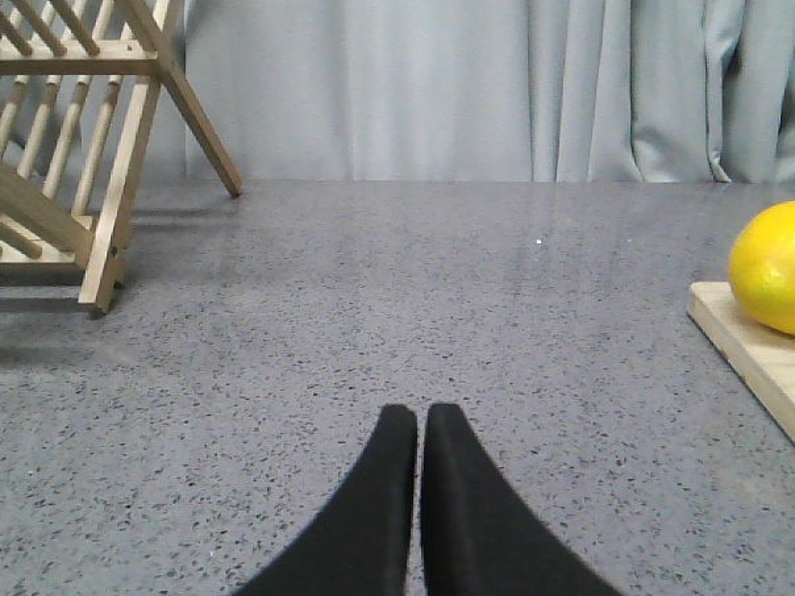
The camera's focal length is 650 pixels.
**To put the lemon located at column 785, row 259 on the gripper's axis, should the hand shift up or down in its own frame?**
down

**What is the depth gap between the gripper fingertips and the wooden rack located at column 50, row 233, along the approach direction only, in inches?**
~9.6 inches

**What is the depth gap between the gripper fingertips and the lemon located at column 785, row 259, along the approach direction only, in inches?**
~7.4 inches

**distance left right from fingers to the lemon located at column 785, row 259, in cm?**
right 17.3 centimeters

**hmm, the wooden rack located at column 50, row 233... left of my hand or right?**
left

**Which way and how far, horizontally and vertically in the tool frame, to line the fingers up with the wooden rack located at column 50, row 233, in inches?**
left 7.8 inches; down 1.4 inches

